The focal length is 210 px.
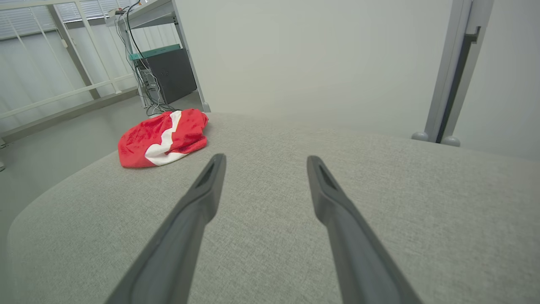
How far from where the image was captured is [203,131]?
46.3cm

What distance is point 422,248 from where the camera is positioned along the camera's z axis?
0.170 metres

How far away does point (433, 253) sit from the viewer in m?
0.164

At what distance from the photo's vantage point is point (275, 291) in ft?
0.533

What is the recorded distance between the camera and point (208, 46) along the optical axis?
894mm

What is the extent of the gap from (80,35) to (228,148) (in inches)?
116.45

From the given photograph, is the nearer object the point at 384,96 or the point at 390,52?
the point at 390,52

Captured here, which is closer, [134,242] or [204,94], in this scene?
[134,242]

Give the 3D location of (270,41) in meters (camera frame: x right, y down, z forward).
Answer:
(0.008, -0.369, 0.703)

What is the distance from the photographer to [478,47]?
1.349 ft

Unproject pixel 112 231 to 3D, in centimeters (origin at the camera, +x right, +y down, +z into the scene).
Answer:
(-19.5, 10.3, 25.1)

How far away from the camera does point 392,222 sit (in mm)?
196

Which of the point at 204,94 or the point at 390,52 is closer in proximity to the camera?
the point at 390,52

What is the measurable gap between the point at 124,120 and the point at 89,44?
42.30 inches

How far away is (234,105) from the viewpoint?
39.12 inches

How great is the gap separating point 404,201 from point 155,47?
2960 mm

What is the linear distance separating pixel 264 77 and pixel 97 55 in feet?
8.678
